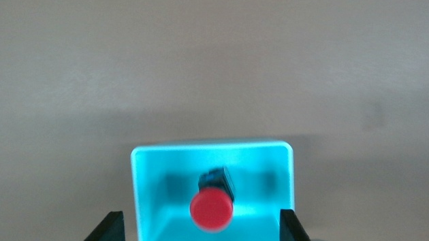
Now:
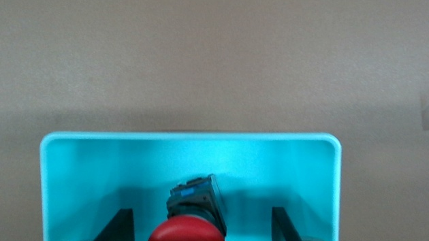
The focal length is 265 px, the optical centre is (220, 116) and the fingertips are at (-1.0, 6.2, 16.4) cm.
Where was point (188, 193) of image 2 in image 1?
[210, 178]
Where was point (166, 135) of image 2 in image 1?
[196, 146]
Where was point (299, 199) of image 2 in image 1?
[273, 178]
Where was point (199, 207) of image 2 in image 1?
[217, 185]
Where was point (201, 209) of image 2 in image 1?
[218, 186]
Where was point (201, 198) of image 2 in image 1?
[218, 181]
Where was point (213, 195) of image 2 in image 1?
[225, 179]
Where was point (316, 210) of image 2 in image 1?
[281, 183]
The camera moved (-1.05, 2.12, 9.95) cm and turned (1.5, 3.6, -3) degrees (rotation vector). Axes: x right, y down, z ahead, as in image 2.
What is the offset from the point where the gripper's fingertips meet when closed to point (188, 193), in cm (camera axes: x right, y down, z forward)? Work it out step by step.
Same point in image 1: (210, 178)
Lens distortion: small
With the camera's turn undone = (210, 178) rotated by (-1.5, -3.6, 3) degrees = (190, 185)
Disparity in y = 185 - 193 = -8 px, too small to triangulate
Depth by eye ≈ 17.4 cm
Right of the camera = (x - centre x) · depth / focal length = (188 - 220) · 17.4 / 265 = -2.1 cm
Down from the camera = (y - centre y) · depth / focal length = (193 - 116) · 17.4 / 265 = 5.1 cm
Offset = (right, down, depth) - fingertips = (-2.1, 5.1, 17.4) - (-1.0, 6.2, 16.4) = (-1.1, -1.1, 1.0) cm
Would closing now pinch that exact spot? maybe
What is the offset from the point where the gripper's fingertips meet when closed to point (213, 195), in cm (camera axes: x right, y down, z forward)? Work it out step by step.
Same point in image 1: (225, 179)
Lens distortion: small
With the camera's turn undone = (225, 179) rotated by (-1.5, -3.6, 3) degrees = (205, 186)
Disparity in y = 186 - 195 = -9 px, too small to triangulate
Depth by eye ≈ 17.0 cm
Right of the camera = (x - centre x) · depth / focal length = (213 - 220) · 17.0 / 265 = -0.4 cm
Down from the camera = (y - centre y) · depth / focal length = (195 - 116) · 17.0 / 265 = 5.1 cm
Offset = (right, down, depth) - fingertips = (-0.4, 5.1, 17.0) - (-1.0, 6.2, 16.4) = (0.6, -1.1, 0.6) cm
Would closing now pinch that exact spot? maybe
